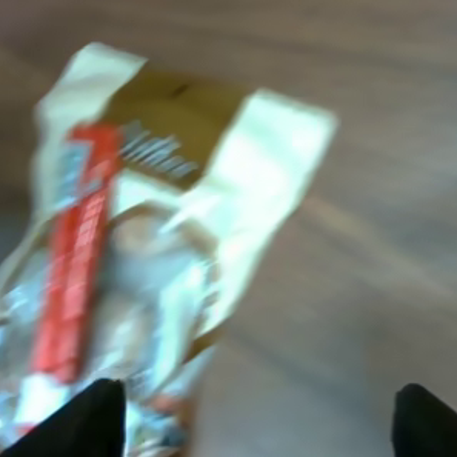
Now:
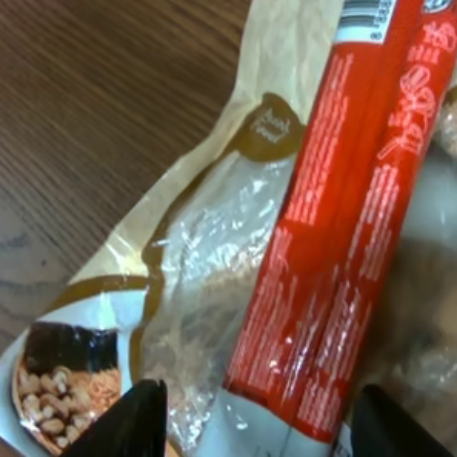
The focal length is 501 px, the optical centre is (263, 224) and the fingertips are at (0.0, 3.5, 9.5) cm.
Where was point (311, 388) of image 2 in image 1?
[63, 365]
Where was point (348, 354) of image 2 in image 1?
[76, 348]
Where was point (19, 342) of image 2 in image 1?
out of view
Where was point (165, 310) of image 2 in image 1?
[11, 336]
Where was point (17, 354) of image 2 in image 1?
out of view
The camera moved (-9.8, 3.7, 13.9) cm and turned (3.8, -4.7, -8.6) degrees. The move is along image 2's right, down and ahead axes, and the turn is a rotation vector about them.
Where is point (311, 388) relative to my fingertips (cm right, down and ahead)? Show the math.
Same point in image 1: (63, 365)
Lens distortion: small
Corrected for the turn = (63, 365) rotated by (-3.8, 4.7, 8.6) degrees = (85, 368)
Shift in x = 85 − 311 = -226 px
Pixels from centre = 85 − 263 = -178 px
Depth = (focal length × move right − pixels from centre × move ahead) ÷ shift = (501 × (-9.8) − (-178) × 13.9) ÷ (-226) = (-4909.8 − (-2474.2)) ÷ (-226) = -2435.6 ÷ (-226) = 10.8 cm
Right of the camera = (x − centre x) × depth ÷ focal length = (311 − 263) × 10.8 ÷ 501 = 1.0 cm
Down from the camera = (y − centre y) × depth ÷ focal length = (388 − 224) × 10.8 ÷ 501 = 3.5 cm
From the fingertips = (right, down, depth) − fingertips = (1.0, 3.5, 10.8) − (0.0, 3.5, 9.5) = (1.0, 0.0, 1.3) cm
Between the fingers? maybe
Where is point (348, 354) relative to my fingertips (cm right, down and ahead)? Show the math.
Same point in image 1: (76, 348)
Lens distortion: small
Corrected for the turn = (76, 348) rotated by (-3.8, 4.7, 8.6) degrees = (100, 354)
Shift in x = 100 − 348 = -248 px
Pixels from centre = 100 − 263 = -163 px
Depth = (focal length × move right − pixels from centre × move ahead) ÷ shift = (501 × (-9.8) − (-163) × 13.9) ÷ (-248) = (-4909.8 − (-2265.7)) ÷ (-248) = -2644.1 ÷ (-248) = 10.7 cm
Right of the camera = (x − centre x) × depth ÷ focal length = (348 − 263) × 10.7 ÷ 501 = 1.8 cm
Down from the camera = (y − centre y) × depth ÷ focal length = (354 − 224) × 10.7 ÷ 501 = 2.8 cm
From the fingertips = (right, down, depth) − fingertips = (1.8, 2.8, 10.7) − (0.0, 3.5, 9.5) = (1.8, -0.7, 1.2) cm
Between the fingers? maybe
